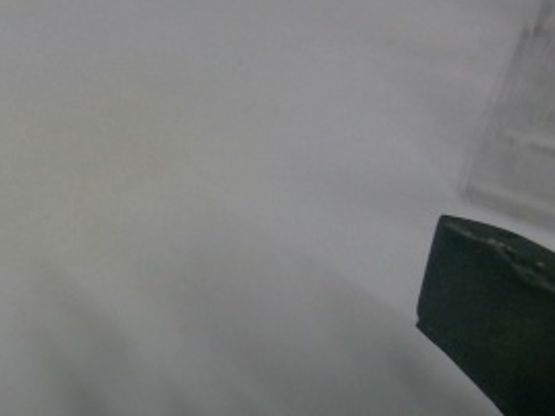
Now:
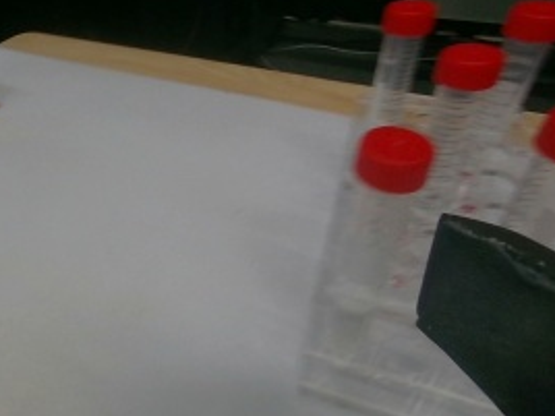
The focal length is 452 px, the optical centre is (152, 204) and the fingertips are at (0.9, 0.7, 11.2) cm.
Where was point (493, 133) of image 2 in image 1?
out of view
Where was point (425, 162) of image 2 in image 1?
out of view
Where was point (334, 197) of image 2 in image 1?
[512, 41]
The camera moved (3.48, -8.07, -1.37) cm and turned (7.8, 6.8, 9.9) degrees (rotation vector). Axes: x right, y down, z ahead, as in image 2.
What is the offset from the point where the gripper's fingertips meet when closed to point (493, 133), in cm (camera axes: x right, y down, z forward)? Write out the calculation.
In image 1: out of view, so can't triangulate
Depth ≈ 22.1 cm
Right of the camera ≈ 16.9 cm
Down from the camera ≈ -3.5 cm
From the fingertips = (right, down, depth) - fingertips = (16.9, -3.5, 22.1) - (0.9, 0.7, 11.2) = (16.0, -4.2, 10.9) cm
Is that point where the fingertips would close? no
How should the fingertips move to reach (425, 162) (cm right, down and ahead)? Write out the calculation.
In image 1: out of view, so can't triangulate
Depth ≈ 12.6 cm
Right of the camera = (x - centre x) · depth / focal length = (425 - 152) · 12.6 / 452 = 7.6 cm
Down from the camera = (y - centre y) · depth / focal length = (162 - 204) · 12.6 / 452 = -1.2 cm
From the fingertips = (right, down, depth) - fingertips = (7.6, -1.2, 12.6) - (0.9, 0.7, 11.2) = (6.7, -1.9, 1.4) cm
Is that point where the fingertips would close? no
